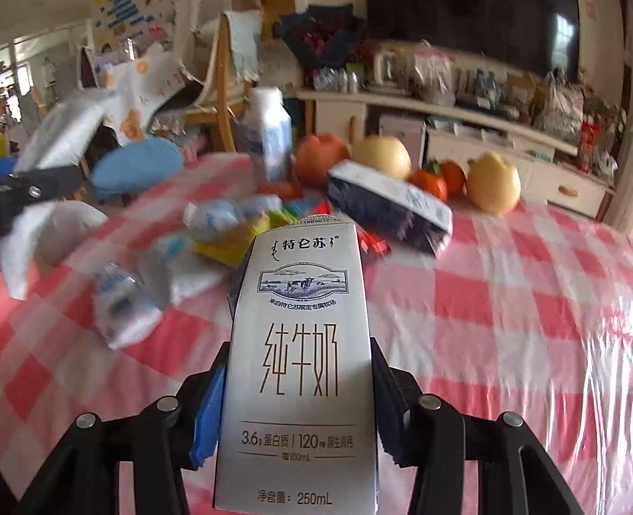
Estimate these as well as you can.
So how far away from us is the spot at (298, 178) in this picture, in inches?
15.3 inches, roughly.
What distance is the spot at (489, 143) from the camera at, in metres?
Roughly 1.131 metres.
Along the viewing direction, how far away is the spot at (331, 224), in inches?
It's about 5.9 inches away.
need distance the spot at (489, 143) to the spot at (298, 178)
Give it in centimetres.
Around 120.9 centimetres.
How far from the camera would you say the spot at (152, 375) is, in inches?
It's 6.8 inches away.
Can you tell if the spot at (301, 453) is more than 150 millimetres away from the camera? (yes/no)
no
